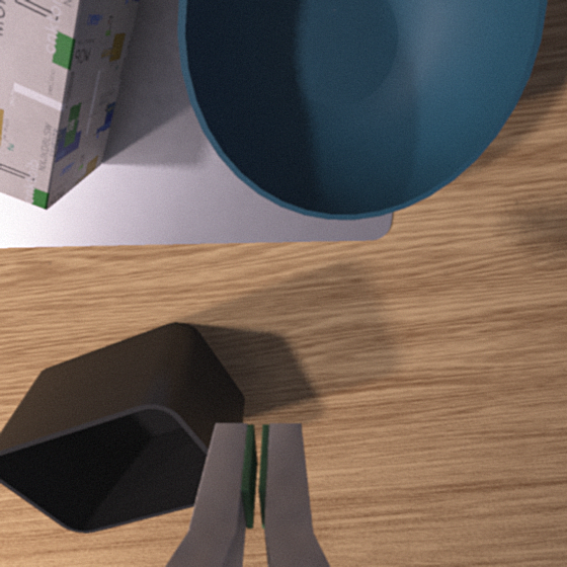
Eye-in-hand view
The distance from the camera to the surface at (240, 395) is 36.1 centimeters.
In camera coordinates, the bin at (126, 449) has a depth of 39.4 centimeters.
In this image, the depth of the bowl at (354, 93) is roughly 22.9 centimeters.
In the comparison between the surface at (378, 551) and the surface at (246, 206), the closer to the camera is the surface at (246, 206).
